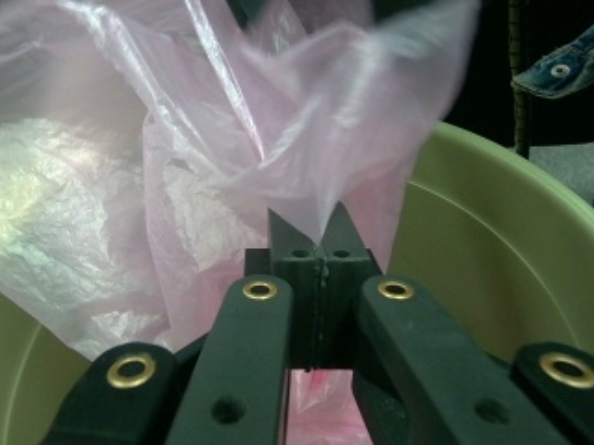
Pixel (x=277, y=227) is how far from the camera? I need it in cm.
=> It's about 9.7 centimeters away.
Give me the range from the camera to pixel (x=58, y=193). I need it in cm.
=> Approximately 12.4 centimeters.
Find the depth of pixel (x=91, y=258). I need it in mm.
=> About 126 millimeters.
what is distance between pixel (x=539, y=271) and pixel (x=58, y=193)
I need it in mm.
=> I'd say 173 millimeters.
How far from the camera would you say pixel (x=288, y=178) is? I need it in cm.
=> It's roughly 10.4 centimeters from the lens.
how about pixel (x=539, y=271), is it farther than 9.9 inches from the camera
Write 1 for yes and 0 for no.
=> 0
